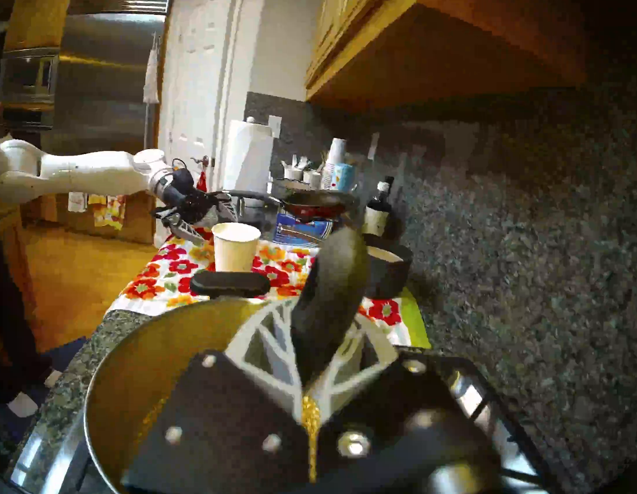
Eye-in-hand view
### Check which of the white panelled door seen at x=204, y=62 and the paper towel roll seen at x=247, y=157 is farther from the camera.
The white panelled door

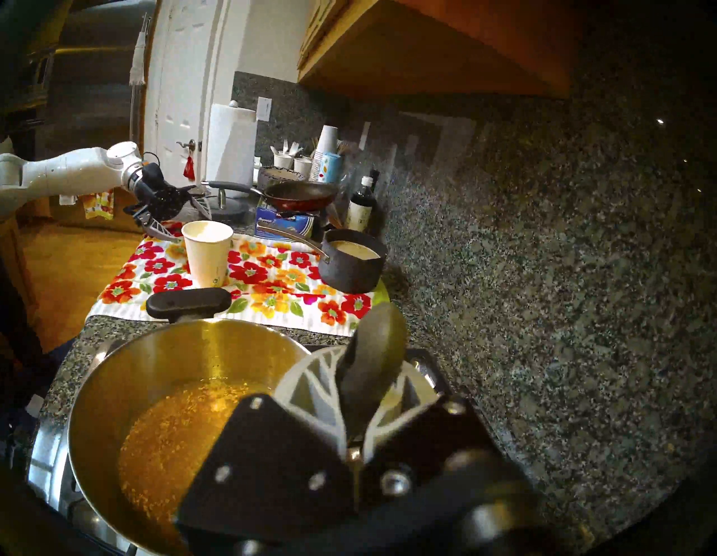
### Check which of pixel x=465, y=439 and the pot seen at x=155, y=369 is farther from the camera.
The pot seen at x=155, y=369

